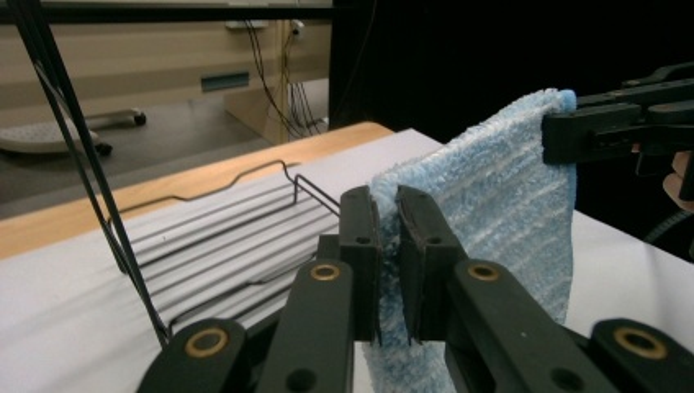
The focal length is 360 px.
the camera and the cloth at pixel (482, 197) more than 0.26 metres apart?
No.

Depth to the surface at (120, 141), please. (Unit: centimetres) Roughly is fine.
Around 171 centimetres.

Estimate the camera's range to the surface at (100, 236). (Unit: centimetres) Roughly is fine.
It's roughly 36 centimetres from the lens.

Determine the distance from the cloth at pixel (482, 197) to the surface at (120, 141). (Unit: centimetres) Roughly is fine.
Roughly 197 centimetres in a straight line.

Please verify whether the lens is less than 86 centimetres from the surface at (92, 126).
No.

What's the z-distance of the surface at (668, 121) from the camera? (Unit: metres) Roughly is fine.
0.15 metres from the camera.

